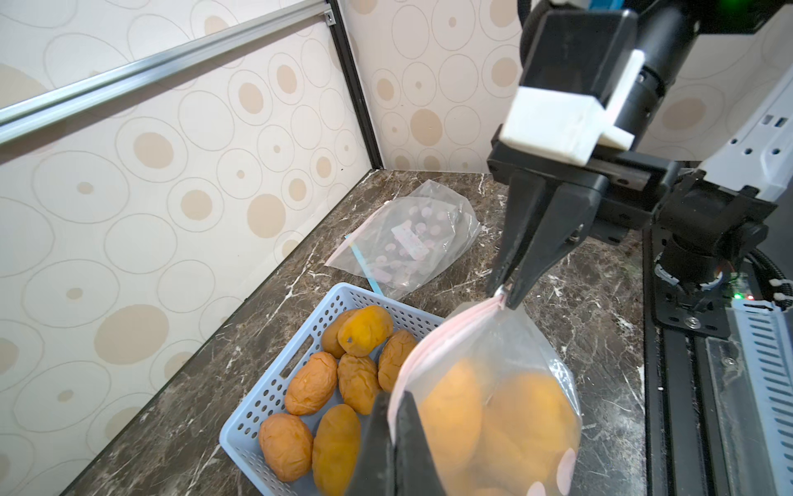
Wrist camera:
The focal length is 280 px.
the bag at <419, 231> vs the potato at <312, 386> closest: The potato
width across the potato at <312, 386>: 0.06 metres
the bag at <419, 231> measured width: 0.27 metres
